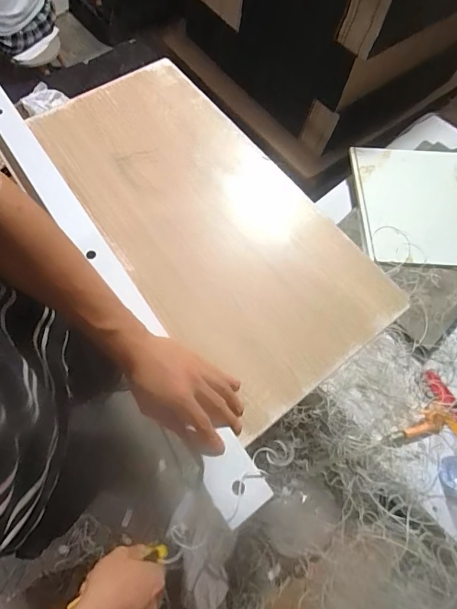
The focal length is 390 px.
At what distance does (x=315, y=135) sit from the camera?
1.606m

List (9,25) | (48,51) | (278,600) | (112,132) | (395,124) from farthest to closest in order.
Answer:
(395,124) → (48,51) → (9,25) → (278,600) → (112,132)

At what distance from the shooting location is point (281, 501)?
4.131ft

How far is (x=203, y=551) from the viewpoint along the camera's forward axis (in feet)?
4.087

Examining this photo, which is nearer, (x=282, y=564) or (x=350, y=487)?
(x=350, y=487)

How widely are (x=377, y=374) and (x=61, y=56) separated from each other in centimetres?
198.8

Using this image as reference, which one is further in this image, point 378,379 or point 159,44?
point 159,44

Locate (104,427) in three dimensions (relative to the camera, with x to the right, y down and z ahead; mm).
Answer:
(-426, 408, 1377)

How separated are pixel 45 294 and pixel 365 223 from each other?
110.0 centimetres

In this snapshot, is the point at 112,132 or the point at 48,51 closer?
the point at 112,132

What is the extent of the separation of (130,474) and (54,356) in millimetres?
895

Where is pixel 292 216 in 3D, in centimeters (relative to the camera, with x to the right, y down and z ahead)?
(10.4, -15.0, 64.3)

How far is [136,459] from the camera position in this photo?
134.3cm

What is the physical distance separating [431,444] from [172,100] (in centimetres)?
105.0

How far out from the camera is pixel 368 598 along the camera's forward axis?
961mm

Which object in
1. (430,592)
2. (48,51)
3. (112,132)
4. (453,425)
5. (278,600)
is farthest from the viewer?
(48,51)

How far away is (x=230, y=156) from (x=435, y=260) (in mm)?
842

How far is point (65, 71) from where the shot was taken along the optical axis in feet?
5.857

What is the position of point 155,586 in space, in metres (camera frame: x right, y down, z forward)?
(-0.083, 0.309, 0.475)

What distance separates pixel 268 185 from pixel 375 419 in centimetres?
74.1

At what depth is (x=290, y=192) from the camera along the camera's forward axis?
2.155 ft

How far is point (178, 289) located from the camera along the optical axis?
1.952ft

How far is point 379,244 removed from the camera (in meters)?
1.242
